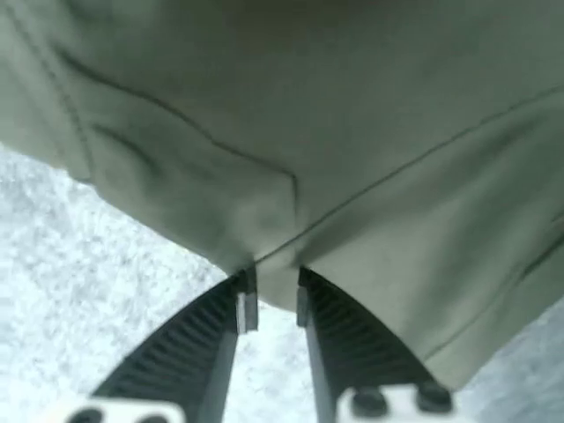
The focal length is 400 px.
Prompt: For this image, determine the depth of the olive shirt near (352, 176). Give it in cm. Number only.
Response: 12.2

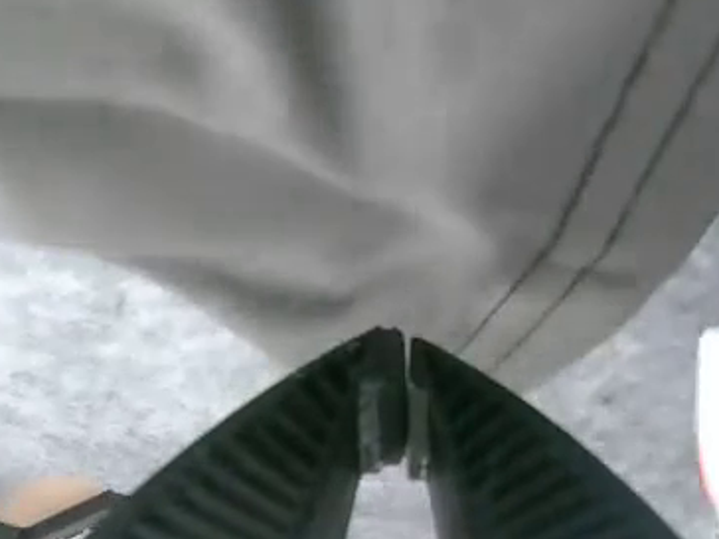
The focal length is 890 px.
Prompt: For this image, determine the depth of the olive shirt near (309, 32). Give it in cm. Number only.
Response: 12.9

